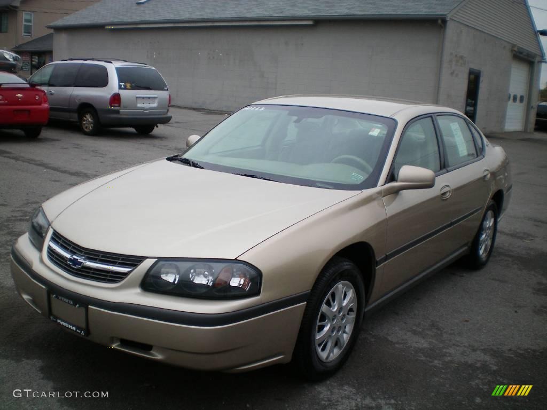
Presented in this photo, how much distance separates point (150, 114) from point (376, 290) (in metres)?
11.0

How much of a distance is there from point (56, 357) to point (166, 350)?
1021 millimetres

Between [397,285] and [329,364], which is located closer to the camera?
[329,364]

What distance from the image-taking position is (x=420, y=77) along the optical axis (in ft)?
61.7

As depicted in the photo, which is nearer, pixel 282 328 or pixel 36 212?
pixel 282 328

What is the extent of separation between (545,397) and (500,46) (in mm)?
21705

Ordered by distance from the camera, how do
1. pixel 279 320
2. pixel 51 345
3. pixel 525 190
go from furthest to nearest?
pixel 525 190, pixel 51 345, pixel 279 320

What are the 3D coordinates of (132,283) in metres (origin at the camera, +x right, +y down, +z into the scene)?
(-0.67, 0.38, 2.86)

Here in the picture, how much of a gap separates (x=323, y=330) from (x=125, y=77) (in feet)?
37.7

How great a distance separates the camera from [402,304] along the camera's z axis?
4.81 m

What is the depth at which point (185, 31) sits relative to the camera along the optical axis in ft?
81.0

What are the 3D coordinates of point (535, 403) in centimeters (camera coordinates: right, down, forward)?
(146, 111, 335)

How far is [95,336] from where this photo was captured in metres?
2.93

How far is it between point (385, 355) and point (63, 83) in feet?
41.1

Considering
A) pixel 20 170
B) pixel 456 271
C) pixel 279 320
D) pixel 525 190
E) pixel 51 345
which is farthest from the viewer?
pixel 525 190

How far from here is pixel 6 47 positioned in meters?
39.3

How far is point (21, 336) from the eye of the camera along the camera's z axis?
12.1 ft

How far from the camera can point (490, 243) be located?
19.7 ft

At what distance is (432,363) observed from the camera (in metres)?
3.77

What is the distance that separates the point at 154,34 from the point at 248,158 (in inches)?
909

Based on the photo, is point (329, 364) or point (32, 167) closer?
point (329, 364)

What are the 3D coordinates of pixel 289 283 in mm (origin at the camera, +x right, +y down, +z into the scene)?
(81, 392, 2986)

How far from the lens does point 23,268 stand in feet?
10.9
